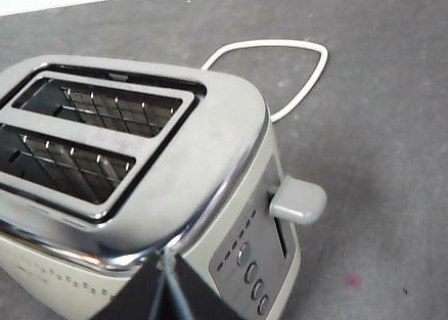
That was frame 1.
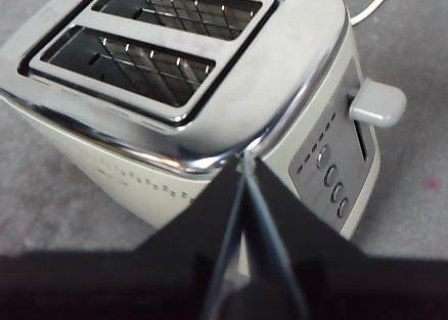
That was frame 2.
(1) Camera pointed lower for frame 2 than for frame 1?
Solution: yes
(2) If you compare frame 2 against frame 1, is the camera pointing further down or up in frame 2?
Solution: down
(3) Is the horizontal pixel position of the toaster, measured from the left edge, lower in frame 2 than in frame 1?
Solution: no
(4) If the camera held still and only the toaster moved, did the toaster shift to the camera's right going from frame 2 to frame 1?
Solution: no
